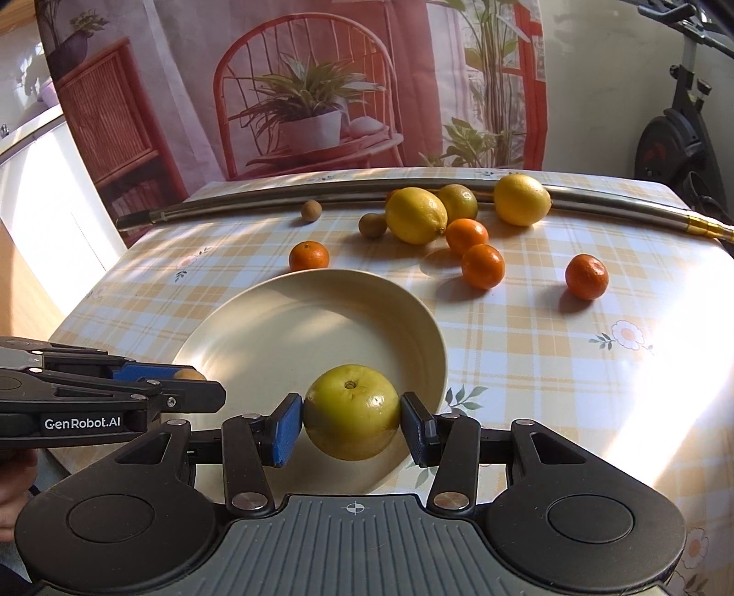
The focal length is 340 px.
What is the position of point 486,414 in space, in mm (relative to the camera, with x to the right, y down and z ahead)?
(83, 58, 196)

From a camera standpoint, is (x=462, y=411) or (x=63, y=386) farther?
(x=462, y=411)

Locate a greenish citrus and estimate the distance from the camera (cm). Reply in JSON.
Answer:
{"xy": [458, 201], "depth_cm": 31.7}

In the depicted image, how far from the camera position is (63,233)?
90.4cm

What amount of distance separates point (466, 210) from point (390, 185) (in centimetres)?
11.3

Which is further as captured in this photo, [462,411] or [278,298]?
[278,298]

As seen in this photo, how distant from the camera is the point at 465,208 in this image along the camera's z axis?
318 millimetres

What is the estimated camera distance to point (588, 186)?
1.248ft

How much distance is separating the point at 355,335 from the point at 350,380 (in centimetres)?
11.8

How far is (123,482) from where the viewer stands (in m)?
0.054

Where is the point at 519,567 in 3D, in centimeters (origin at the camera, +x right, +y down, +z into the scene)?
(2.6, 3.8, 3.8)

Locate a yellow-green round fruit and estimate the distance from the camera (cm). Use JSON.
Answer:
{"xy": [352, 411], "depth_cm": 12.8}

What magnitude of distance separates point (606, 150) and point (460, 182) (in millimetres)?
1246

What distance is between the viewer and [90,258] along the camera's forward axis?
1037 millimetres

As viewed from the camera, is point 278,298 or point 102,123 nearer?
point 278,298

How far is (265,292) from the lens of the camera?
28.7cm

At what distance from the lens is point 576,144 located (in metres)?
1.038

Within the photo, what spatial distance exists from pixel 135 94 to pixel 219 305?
58.5 cm

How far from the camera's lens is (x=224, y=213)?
1.616ft
